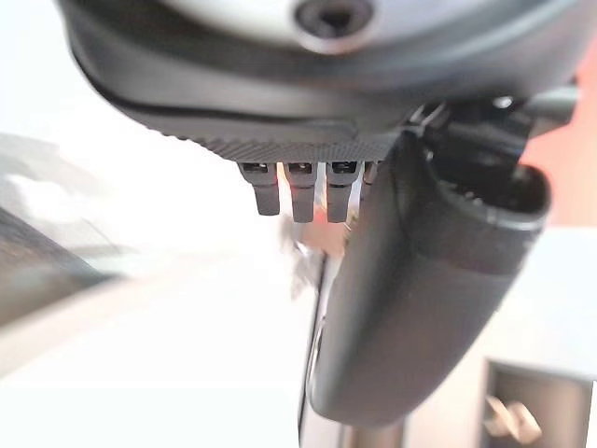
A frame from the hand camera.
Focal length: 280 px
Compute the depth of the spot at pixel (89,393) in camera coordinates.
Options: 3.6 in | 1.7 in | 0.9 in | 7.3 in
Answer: 7.3 in
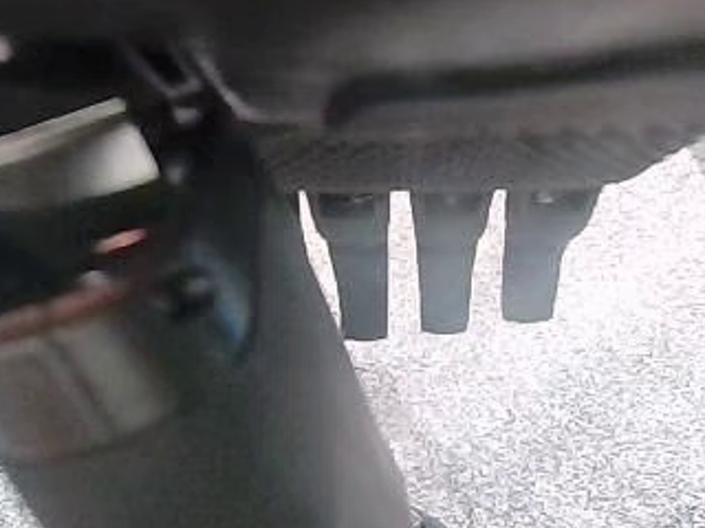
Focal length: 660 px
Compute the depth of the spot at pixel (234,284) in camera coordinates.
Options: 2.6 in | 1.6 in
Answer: 2.6 in
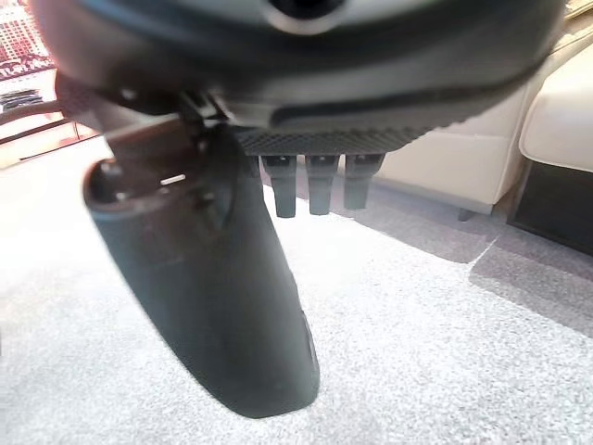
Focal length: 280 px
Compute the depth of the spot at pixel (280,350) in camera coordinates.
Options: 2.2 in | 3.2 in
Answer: 3.2 in
